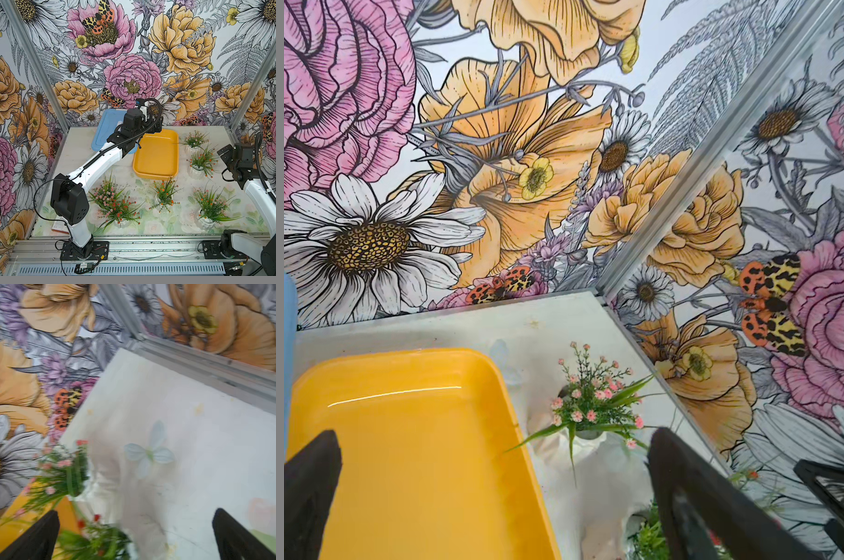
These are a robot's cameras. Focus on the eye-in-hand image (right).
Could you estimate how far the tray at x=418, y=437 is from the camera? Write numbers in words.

thirty-eight centimetres

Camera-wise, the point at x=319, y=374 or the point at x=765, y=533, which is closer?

the point at x=765, y=533

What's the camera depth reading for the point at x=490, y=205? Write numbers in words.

forty-five centimetres

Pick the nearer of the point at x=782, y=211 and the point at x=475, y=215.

the point at x=475, y=215

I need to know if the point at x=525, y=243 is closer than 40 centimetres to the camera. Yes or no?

no

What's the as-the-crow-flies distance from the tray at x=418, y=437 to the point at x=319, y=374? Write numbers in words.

fourteen centimetres

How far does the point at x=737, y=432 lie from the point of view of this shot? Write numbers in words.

sixty-eight centimetres

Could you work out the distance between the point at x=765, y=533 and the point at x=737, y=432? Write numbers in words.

seventy centimetres

